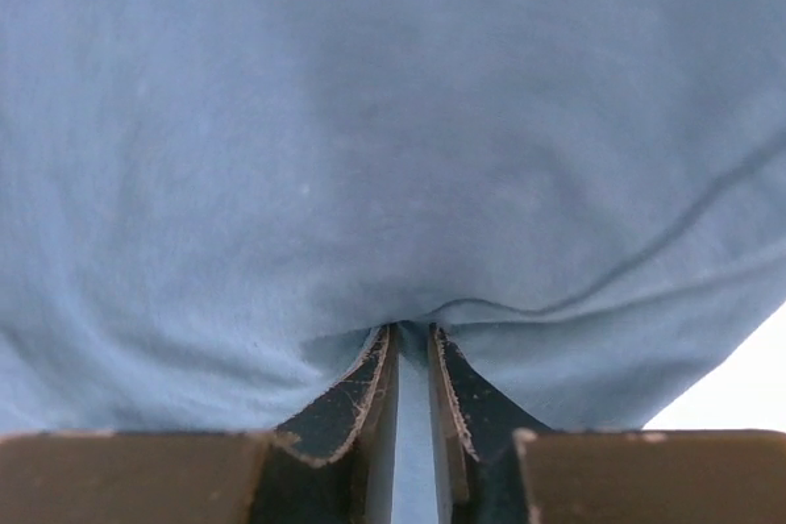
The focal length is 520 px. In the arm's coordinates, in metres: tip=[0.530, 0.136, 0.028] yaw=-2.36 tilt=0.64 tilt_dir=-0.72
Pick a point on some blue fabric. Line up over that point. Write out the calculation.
Blue fabric: at (566, 156)
Going straight down, the gripper lands at: (412, 337)
Offset right in the picture ≈ 0.041 m
Offset up in the picture ≈ 0.051 m
Picture right, in the arm's axes = (cos(yaw), sin(yaw)) = (cos(-2.36), sin(-2.36)) = (-0.710, -0.704)
Picture up, in the arm's axes = (-sin(yaw), cos(yaw)) = (0.704, -0.710)
Move = offset right × picture right + offset up × picture up = 0.041 × (-0.710, -0.704) + 0.051 × (0.704, -0.710) = (0.007, -0.065) m
Goal = tip + move = (0.530, 0.136) + (0.007, -0.065) = (0.537, 0.071) m
Length of the move = √(0.007² + (-0.065)²) = 0.065 m
Lined up to begin with (within 0.02 m)? 0.065 ≥ 0.02, so no
